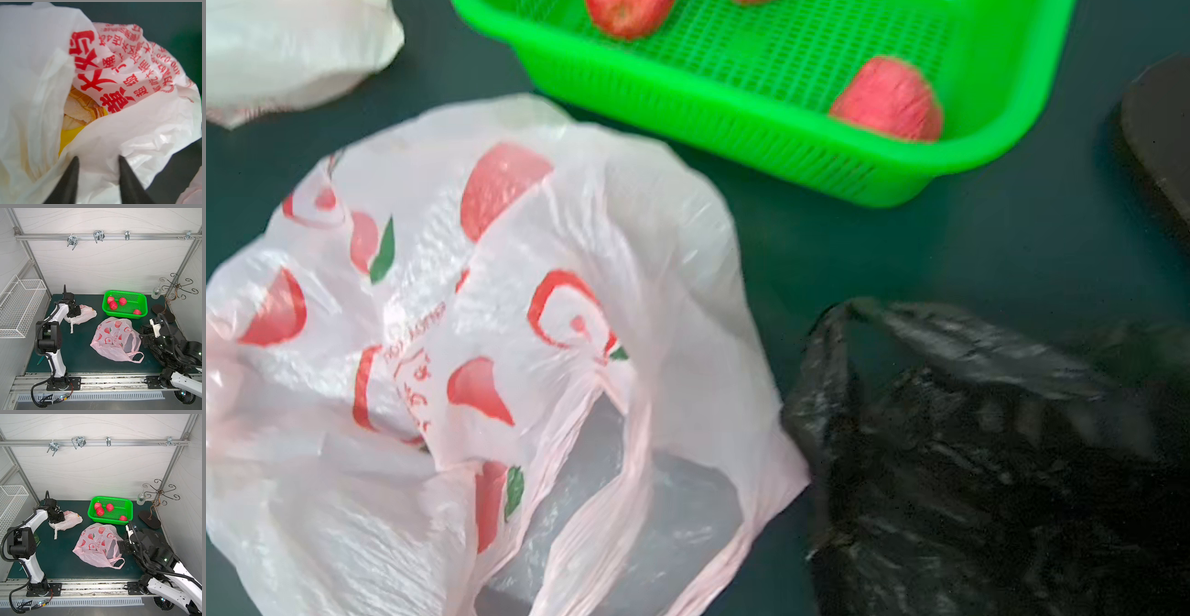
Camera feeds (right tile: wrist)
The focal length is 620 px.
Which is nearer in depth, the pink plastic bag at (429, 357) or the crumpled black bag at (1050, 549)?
The pink plastic bag

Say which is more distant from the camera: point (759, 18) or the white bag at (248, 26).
Point (759, 18)

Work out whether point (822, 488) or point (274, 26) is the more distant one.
Point (274, 26)

